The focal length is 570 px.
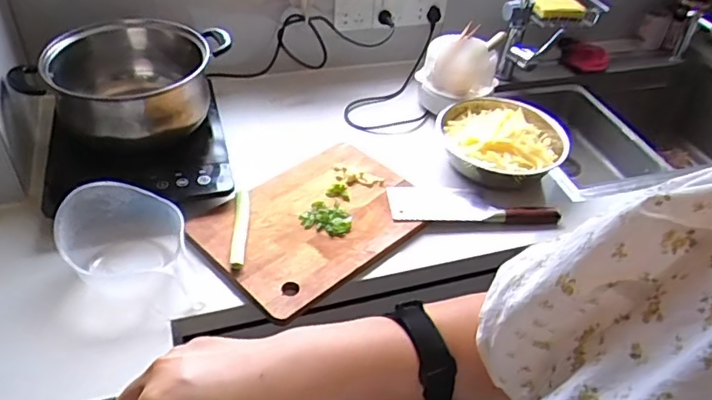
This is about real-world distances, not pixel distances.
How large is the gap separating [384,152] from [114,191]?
46.3 centimetres

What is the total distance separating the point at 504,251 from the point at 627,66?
2.405ft

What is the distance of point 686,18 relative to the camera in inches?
52.85

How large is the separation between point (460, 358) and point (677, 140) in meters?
1.251

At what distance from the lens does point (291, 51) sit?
1169 millimetres

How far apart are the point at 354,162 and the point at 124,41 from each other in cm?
46.2

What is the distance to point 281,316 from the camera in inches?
30.29

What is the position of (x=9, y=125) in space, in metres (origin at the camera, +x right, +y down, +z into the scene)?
(-0.547, -0.118, 0.905)

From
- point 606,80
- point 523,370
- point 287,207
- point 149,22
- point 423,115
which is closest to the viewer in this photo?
point 523,370

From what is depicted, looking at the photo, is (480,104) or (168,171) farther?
(480,104)

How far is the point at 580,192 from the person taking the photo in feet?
3.332

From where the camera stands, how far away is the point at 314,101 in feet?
3.994

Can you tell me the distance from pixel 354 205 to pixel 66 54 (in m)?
0.543

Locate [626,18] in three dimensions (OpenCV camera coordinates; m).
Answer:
(0.610, -0.409, 1.293)

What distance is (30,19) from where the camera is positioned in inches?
42.63

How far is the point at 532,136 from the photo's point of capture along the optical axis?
101.8 cm

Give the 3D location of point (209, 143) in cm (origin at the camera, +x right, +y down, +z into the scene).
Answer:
(-25.6, -9.9, 100.0)

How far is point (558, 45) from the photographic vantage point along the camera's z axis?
4.262 feet

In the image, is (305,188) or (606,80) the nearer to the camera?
(305,188)

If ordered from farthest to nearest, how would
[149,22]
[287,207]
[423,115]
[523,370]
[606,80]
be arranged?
[606,80] → [423,115] → [149,22] → [287,207] → [523,370]

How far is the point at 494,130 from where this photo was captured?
101.8 cm

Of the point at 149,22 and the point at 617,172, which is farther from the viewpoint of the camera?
the point at 617,172

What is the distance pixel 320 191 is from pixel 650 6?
87.5cm
